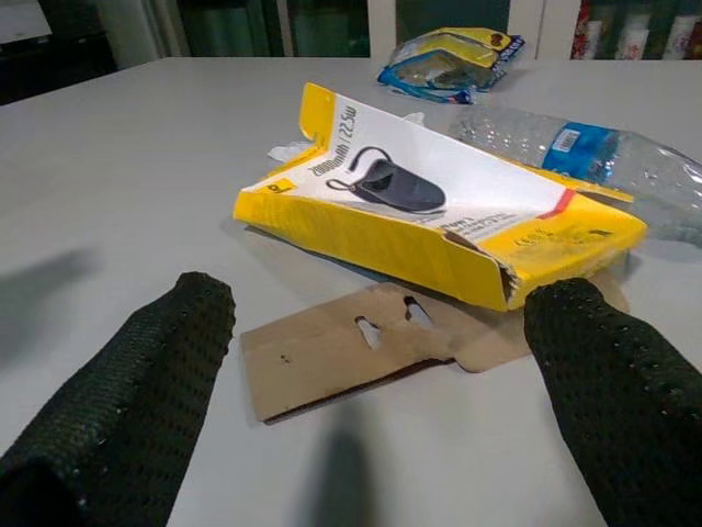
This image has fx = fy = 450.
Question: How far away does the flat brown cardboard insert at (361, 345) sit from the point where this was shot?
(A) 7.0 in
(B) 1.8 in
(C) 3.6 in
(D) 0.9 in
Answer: A

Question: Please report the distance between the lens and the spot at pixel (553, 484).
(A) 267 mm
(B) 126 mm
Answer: B

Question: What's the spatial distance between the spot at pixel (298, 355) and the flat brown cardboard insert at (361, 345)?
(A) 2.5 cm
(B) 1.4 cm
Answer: A

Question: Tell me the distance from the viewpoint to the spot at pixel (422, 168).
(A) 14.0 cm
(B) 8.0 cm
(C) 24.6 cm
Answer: C

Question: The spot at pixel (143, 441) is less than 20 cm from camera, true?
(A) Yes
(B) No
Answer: A

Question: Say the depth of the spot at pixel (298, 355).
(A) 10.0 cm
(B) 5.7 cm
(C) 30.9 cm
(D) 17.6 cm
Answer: D

